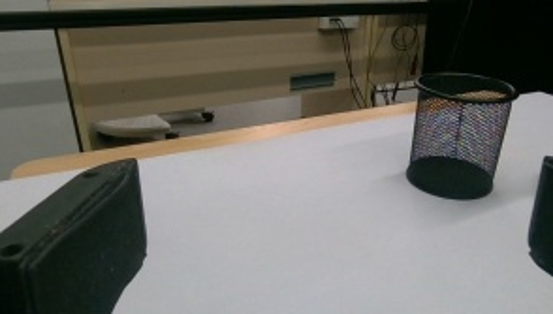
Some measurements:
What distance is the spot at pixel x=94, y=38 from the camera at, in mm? Around 1311 mm.
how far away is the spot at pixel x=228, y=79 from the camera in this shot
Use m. The depth is 1.562 m.
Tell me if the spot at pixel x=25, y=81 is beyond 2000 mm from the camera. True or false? false
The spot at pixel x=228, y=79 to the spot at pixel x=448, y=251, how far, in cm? ~135.0 cm
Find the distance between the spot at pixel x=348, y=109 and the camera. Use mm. 1908 mm from the camera.
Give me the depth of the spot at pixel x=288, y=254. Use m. 0.298 m, roughly.
